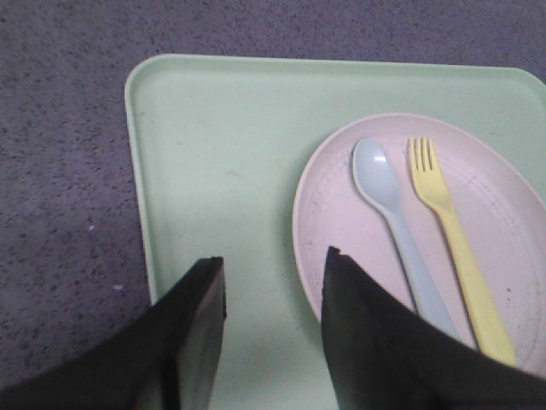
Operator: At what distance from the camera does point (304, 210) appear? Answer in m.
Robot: 0.257 metres
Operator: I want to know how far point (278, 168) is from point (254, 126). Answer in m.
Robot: 0.035 metres
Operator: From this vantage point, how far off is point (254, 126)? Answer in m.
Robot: 0.287 metres
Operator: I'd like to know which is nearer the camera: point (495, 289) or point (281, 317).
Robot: Point (281, 317)
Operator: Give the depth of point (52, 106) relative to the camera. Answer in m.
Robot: 0.252 metres
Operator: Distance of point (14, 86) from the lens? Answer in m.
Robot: 0.250 metres
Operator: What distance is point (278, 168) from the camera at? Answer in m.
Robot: 0.278 metres
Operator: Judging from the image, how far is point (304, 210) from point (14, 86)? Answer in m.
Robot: 0.188 metres
